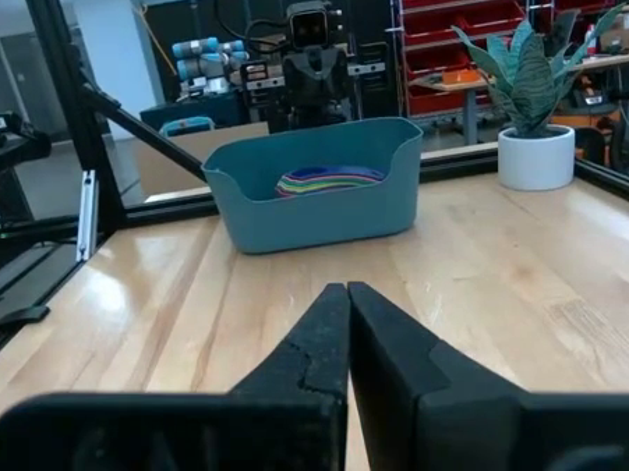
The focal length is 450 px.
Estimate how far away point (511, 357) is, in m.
0.333
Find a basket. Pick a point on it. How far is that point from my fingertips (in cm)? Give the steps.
Where the fingertips would meet: at (341, 302), depth ≈ 10.9 cm
Basket: at (274, 225), depth ≈ 52.9 cm
Ahead = object depth - fingertip depth = 52.9 - 10.9 = 42.0 cm
Right of the fingertips ≈ -3.8 cm
Down from the fingertips ≈ -1.9 cm
Straight-line distance = √(ahead² + right² + down²) = √(42.0² + (-3.8)² + (-1.9)²) = 42.2 cm
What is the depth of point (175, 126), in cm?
270.8
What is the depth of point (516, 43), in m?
0.599
